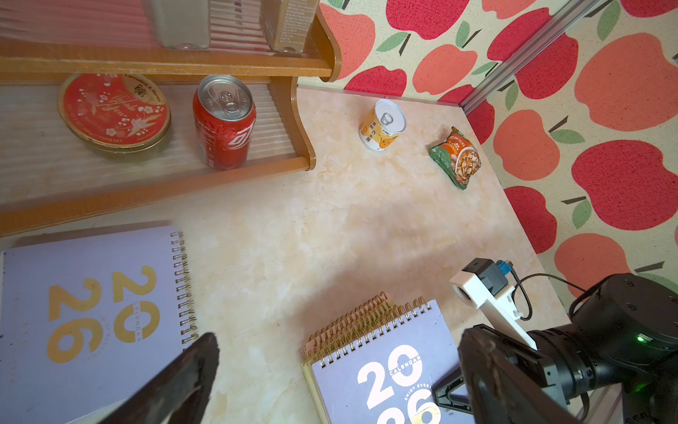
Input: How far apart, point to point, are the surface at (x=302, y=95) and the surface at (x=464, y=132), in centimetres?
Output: 48 centimetres
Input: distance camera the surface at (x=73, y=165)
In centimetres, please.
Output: 27 centimetres
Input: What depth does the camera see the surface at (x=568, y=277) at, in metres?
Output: 0.61 metres
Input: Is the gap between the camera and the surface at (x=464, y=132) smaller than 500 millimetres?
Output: no
